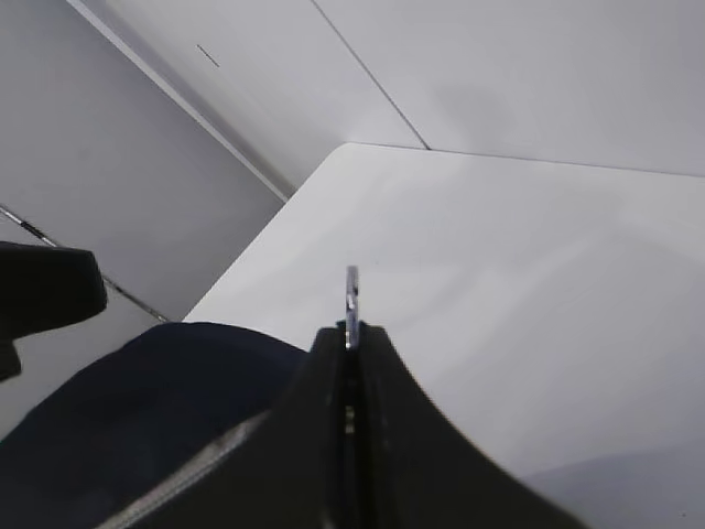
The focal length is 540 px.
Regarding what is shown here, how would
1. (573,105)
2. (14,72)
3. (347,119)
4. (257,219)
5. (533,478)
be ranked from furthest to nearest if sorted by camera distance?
1. (257,219)
2. (14,72)
3. (347,119)
4. (573,105)
5. (533,478)

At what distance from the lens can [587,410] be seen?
0.967 feet

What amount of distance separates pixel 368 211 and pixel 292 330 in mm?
155

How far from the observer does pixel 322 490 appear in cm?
6.2

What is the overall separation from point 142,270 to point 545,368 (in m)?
1.113

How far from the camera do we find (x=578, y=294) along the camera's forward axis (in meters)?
0.346

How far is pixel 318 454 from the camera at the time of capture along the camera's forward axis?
2.79 inches

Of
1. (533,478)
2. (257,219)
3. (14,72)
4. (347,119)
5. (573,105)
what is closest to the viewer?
(533,478)

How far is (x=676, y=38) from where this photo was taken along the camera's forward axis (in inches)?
10.72

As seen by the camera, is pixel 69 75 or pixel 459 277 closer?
pixel 459 277

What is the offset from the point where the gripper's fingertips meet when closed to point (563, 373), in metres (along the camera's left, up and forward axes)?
(-0.123, -0.050, 0.197)

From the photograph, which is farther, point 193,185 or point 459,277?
point 193,185

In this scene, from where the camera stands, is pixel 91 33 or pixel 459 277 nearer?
pixel 459 277

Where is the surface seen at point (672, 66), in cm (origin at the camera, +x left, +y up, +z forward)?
(-16.8, 9.4, 28.8)

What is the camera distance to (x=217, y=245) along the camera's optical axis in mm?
1337

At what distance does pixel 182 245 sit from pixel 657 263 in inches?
44.72

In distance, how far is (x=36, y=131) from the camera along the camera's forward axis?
3.660ft

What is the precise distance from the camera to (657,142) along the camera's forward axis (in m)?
0.344

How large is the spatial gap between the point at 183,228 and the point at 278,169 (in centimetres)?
27.9

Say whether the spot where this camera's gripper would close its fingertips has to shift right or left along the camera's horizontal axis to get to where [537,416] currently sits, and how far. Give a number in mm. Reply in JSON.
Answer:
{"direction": "right", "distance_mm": 106}

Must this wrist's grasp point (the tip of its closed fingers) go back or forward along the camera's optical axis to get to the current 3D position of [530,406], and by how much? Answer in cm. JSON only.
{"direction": "forward", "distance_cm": 19.7}

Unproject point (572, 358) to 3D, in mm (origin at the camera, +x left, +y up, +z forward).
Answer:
(-128, -67, 320)

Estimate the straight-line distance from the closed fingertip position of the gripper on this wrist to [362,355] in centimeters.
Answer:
2.3

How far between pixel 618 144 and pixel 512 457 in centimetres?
21.9

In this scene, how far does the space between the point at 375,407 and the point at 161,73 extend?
1.232 m

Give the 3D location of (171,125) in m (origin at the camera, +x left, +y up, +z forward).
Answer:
(0.415, 0.270, 1.228)

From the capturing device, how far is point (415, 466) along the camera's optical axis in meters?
0.068
